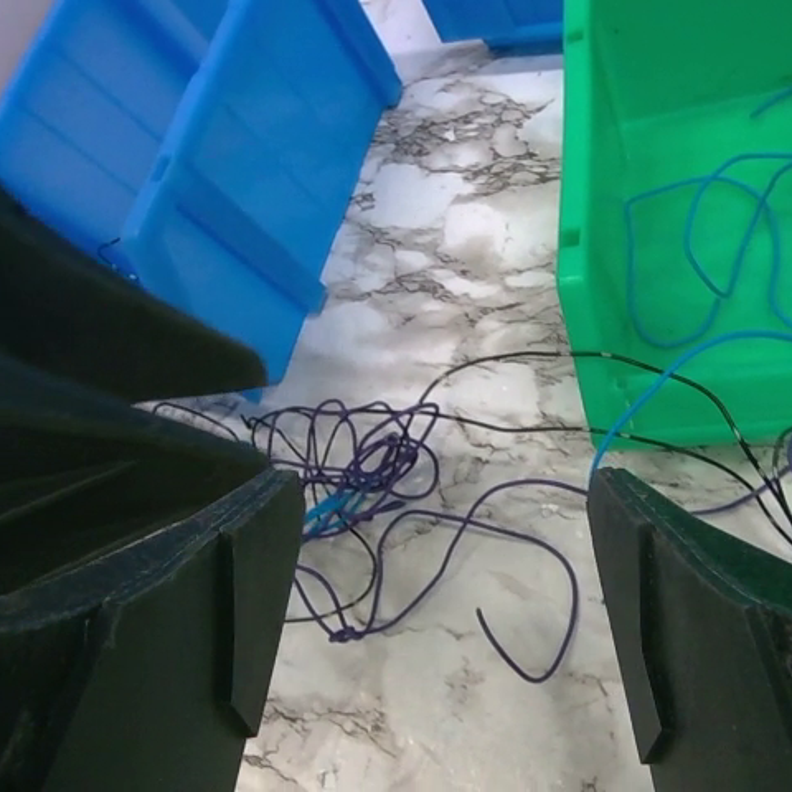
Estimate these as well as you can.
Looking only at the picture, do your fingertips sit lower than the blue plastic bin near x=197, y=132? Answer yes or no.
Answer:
Yes.
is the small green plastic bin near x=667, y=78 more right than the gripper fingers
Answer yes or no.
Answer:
Yes.
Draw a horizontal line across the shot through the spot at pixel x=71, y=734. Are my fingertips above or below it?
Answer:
Above.
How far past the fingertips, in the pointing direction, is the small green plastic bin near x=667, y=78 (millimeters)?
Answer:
210 mm.
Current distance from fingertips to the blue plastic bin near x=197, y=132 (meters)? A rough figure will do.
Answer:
0.20 m.
